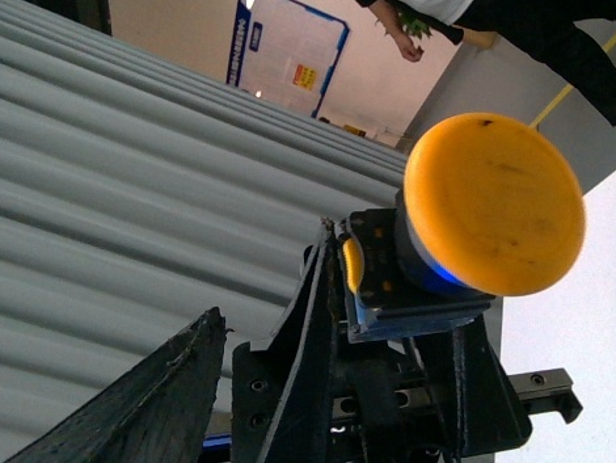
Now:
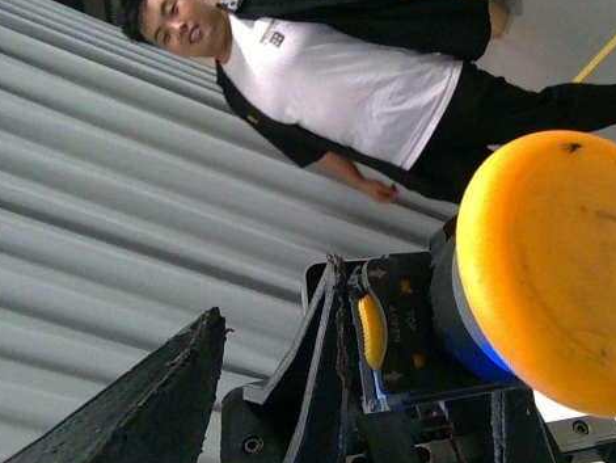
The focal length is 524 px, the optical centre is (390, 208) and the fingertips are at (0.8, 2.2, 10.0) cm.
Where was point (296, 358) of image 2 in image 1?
[295, 307]
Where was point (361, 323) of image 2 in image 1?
[345, 261]
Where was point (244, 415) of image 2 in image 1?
[251, 363]
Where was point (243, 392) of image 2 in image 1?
[250, 345]
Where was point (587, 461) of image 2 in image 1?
[544, 409]
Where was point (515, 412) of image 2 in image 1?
[473, 349]
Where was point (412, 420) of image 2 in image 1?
[393, 373]
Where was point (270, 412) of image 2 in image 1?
[273, 359]
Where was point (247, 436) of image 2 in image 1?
[253, 378]
